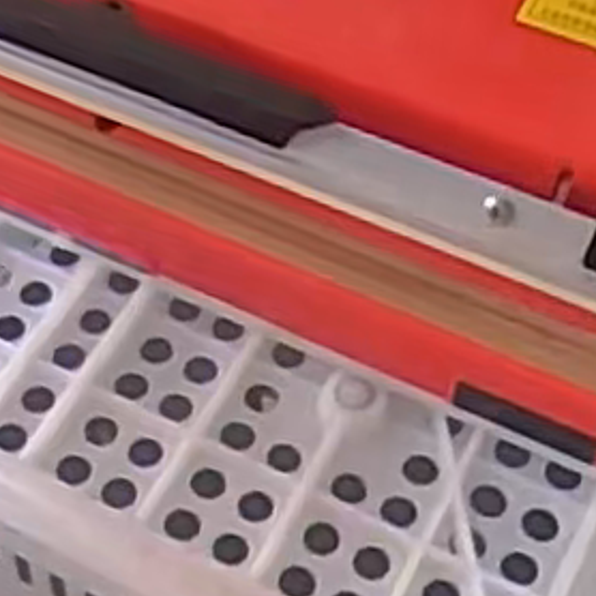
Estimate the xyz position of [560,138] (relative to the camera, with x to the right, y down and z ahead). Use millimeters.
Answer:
(85, -52, 481)

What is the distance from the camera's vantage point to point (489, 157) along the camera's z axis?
0.445 metres

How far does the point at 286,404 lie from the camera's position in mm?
515

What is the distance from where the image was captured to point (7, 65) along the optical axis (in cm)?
48.0

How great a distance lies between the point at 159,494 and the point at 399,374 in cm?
9.2

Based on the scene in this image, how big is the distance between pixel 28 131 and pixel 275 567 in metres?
0.176

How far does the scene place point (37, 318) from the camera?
534 millimetres

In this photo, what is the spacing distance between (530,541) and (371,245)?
11.4cm

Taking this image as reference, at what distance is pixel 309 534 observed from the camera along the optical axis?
48.4 cm

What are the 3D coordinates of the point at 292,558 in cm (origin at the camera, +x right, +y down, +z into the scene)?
(-0.2, 8.7, 47.9)

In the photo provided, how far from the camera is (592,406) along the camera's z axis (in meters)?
0.457

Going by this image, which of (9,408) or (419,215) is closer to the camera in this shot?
(419,215)

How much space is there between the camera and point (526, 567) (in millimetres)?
483

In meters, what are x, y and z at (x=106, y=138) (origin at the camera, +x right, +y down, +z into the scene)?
(-0.066, -0.055, 0.492)

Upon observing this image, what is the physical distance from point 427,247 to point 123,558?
14.1cm

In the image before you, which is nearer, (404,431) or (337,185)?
(337,185)

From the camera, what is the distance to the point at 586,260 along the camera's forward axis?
44.1 cm

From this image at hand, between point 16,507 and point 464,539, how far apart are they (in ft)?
0.498

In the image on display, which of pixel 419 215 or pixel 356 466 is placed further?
pixel 356 466

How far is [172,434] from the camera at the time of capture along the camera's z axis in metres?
0.502

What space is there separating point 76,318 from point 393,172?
0.486 feet
